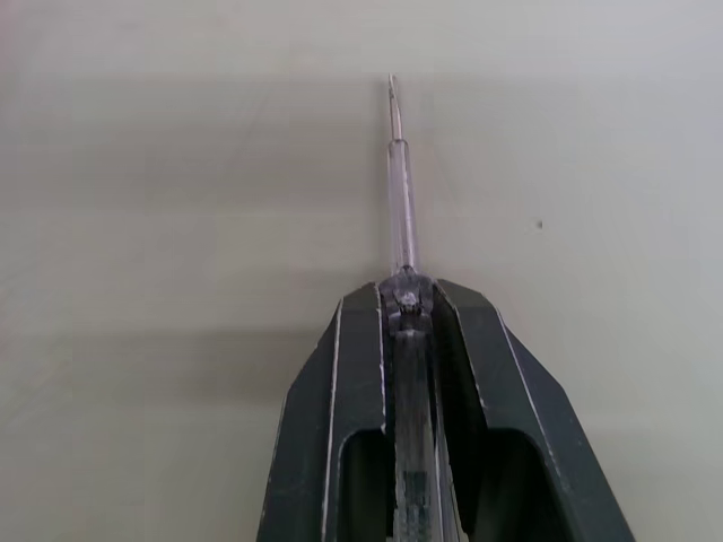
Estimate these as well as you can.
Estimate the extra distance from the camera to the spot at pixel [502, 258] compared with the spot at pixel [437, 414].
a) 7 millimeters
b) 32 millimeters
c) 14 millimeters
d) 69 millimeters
b
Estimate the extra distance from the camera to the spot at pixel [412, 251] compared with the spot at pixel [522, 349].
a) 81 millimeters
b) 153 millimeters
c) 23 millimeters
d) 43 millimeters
d
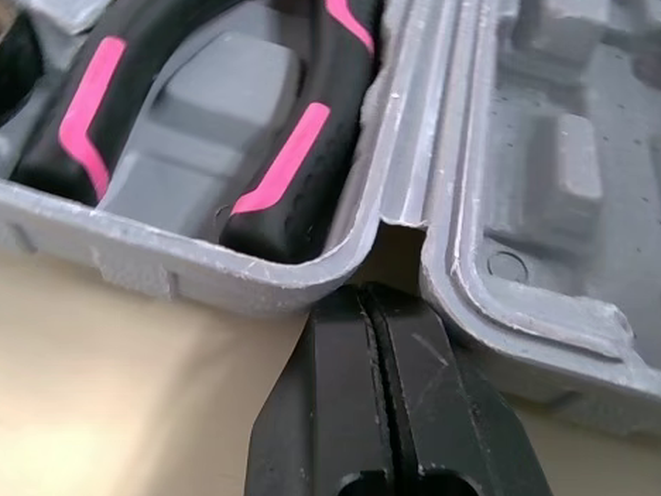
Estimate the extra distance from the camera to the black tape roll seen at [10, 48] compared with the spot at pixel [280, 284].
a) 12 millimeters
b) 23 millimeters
b
